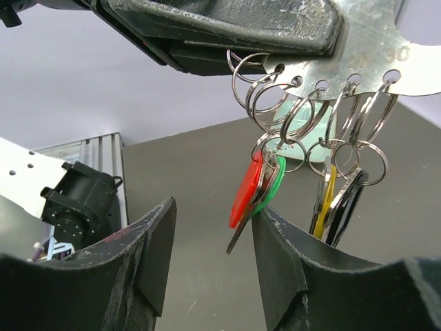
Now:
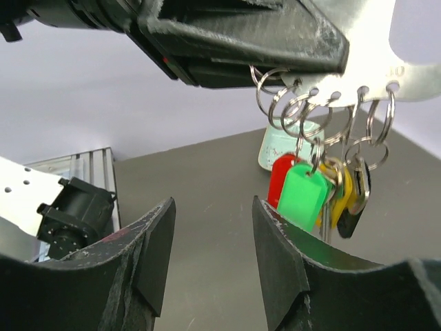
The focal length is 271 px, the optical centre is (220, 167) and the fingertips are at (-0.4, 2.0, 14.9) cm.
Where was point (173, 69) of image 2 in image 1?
[156, 53]
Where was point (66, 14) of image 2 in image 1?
out of view
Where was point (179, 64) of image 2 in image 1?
[158, 47]
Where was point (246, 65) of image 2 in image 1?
[222, 48]
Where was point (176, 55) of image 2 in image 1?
[149, 36]
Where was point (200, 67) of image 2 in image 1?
[180, 51]
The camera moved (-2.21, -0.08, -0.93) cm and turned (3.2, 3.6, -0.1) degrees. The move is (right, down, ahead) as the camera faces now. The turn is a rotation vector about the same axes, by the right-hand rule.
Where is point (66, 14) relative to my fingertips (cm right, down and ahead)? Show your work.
Match in image 1: out of view, so can't triangulate
Estimated depth ~ 16.8 cm
Right of the camera ~ -9.7 cm
Down from the camera ~ -9.6 cm
Offset = (right, down, depth) - fingertips = (-9.7, -9.6, 16.8) - (-0.4, 2.0, 14.9) = (-9.3, -11.6, 1.9) cm
If I closed now, would that point be between the fingertips? no
